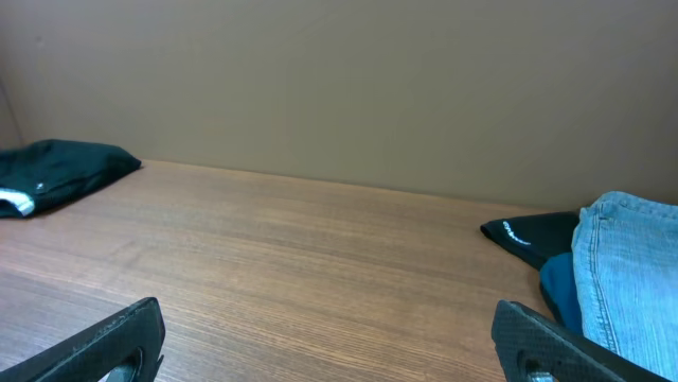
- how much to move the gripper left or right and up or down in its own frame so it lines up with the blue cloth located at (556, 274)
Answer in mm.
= 245 to the right; 172 down
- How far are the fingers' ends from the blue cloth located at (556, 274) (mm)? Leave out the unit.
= 382
